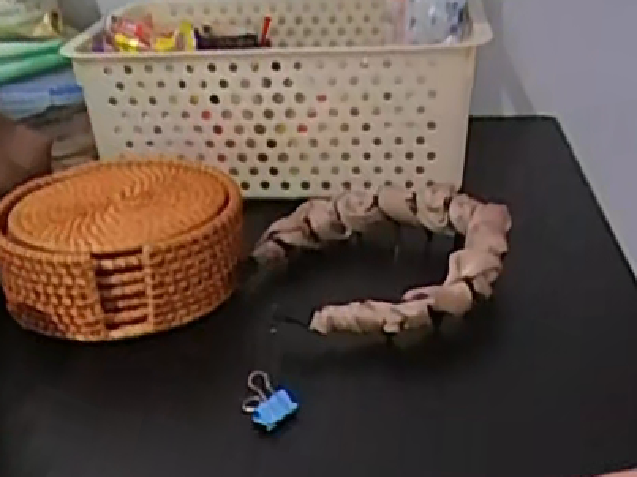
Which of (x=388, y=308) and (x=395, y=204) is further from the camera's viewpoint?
(x=395, y=204)

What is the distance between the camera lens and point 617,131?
869mm

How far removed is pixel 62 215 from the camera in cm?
50.9

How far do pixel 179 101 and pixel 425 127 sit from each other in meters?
0.172

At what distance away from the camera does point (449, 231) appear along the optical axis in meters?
0.557

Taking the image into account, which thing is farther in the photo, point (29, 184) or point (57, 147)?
point (57, 147)

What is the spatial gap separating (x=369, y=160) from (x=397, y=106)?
0.045 metres

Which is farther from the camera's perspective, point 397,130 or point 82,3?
point 82,3

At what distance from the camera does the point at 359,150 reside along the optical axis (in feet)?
2.036

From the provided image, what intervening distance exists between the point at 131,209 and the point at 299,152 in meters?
0.155

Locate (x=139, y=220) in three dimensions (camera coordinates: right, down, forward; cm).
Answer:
(-10.2, -1.0, 49.8)

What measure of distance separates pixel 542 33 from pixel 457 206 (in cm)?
20.1

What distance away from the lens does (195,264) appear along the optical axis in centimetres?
48.4

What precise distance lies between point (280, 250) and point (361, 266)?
54 millimetres

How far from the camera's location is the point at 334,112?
2.000 feet

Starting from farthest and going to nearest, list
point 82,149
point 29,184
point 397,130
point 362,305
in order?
point 82,149, point 397,130, point 29,184, point 362,305

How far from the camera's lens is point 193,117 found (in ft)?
2.030

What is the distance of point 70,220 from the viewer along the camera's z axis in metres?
0.505

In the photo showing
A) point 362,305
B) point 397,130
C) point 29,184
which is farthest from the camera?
point 397,130

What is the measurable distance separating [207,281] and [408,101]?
199 mm

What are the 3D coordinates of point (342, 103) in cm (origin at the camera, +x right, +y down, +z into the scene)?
(1.6, -9.3, 60.6)

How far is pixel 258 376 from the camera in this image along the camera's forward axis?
0.427 meters

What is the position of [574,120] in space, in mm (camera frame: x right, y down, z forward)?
(236, -109, 823)
